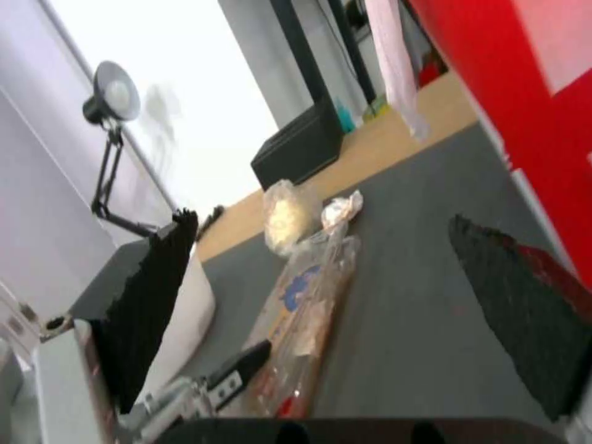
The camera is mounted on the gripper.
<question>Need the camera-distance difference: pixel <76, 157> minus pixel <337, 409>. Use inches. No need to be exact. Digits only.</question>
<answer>35</answer>
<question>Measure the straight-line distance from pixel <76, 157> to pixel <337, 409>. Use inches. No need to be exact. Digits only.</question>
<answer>51</answer>
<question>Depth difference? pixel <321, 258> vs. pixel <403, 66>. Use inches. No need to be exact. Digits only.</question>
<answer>8</answer>
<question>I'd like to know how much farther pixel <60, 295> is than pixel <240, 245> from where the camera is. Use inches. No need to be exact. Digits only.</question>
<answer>16</answer>
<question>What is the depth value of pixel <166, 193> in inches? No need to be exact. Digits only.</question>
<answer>45</answer>
